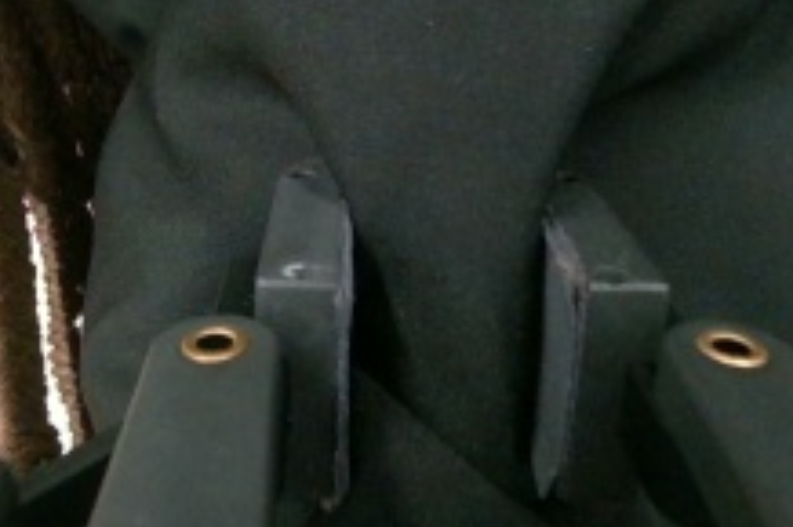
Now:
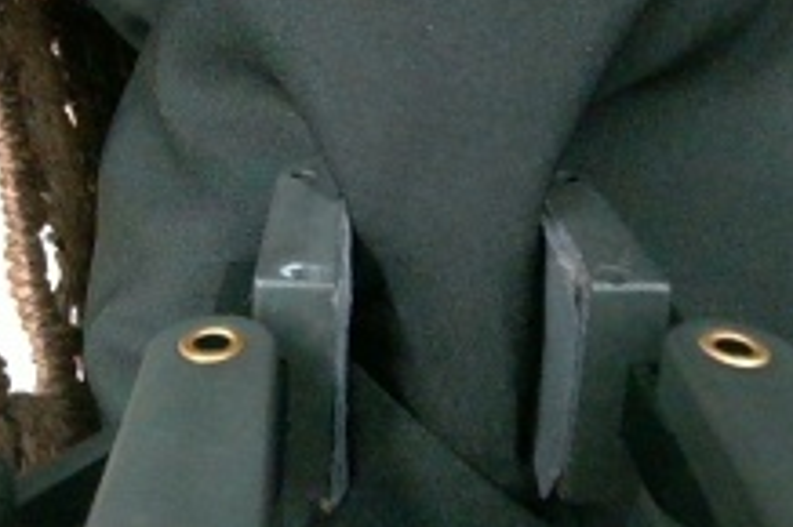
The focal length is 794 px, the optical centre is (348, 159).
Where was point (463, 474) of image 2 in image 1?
moved
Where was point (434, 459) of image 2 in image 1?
moved
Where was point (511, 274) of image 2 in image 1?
moved
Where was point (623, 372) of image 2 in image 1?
on the gripper
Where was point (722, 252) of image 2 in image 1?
moved
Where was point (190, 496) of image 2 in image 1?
on the gripper
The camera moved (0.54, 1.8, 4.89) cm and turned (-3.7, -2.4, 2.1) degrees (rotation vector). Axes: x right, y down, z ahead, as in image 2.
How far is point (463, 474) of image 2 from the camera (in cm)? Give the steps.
Same point in image 1: it moved, so can't triangulate
Depth by eye ≈ 8.2 cm
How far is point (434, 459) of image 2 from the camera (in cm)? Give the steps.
Same point in image 1: it moved, so can't triangulate
Depth by eye ≈ 8.3 cm
